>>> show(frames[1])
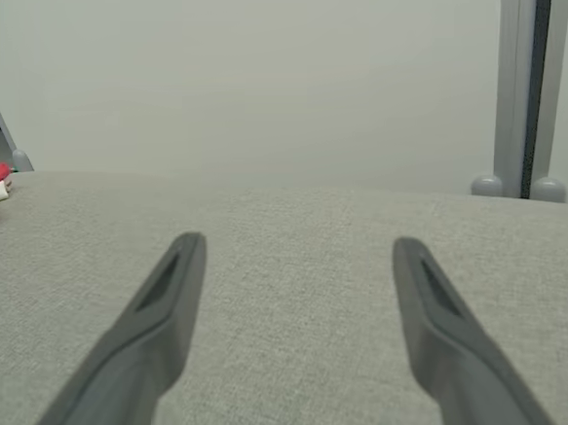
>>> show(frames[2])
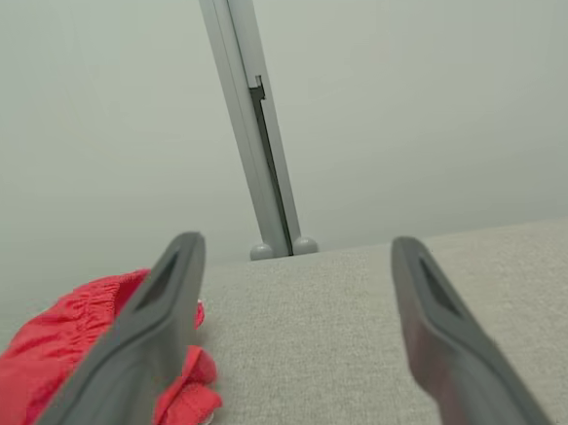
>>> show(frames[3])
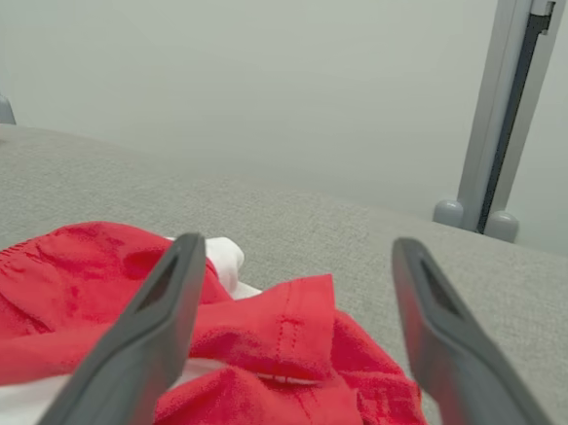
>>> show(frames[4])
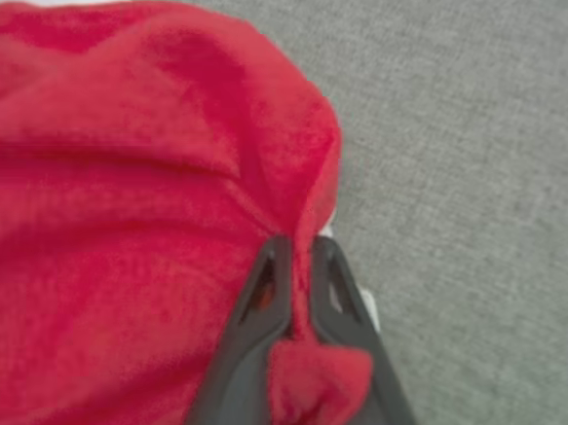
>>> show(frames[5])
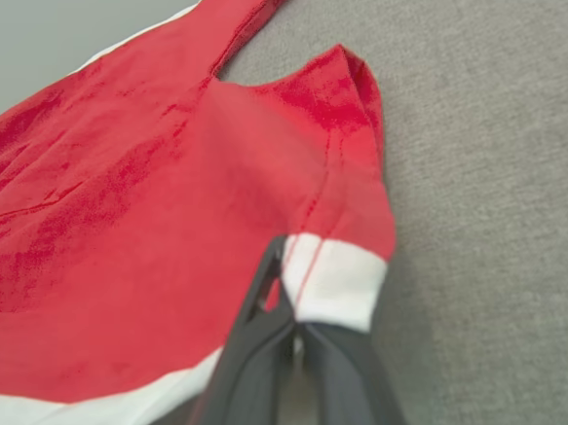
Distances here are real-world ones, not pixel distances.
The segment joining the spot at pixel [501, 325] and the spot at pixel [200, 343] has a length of 87mm.
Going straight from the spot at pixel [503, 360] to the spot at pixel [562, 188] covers 54mm.
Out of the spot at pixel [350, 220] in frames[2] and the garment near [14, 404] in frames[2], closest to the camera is the garment near [14, 404] in frames[2].
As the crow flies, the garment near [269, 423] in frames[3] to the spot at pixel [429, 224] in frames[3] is 283mm.
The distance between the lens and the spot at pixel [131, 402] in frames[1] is 70mm.
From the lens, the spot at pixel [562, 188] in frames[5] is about 133mm away.
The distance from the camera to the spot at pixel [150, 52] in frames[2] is 673mm.
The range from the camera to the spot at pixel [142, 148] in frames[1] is 886mm.
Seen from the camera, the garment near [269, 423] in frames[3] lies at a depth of 145mm.
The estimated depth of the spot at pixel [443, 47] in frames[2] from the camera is 626mm.
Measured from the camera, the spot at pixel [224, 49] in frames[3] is 727mm away.
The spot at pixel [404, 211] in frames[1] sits 336mm from the camera.
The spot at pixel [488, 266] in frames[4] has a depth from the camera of 98mm.
